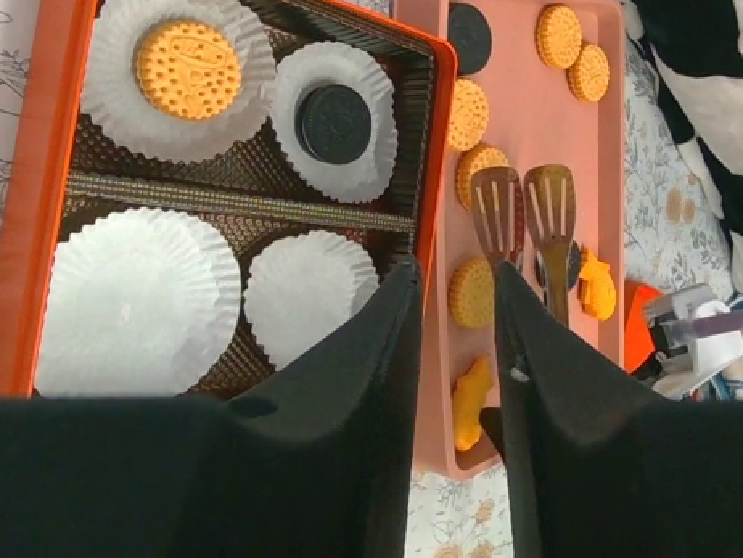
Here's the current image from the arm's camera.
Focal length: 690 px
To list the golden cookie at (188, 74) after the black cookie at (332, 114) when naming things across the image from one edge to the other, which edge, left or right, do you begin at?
right
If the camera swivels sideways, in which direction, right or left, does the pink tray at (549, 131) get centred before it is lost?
right
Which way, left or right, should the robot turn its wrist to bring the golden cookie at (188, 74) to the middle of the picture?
left
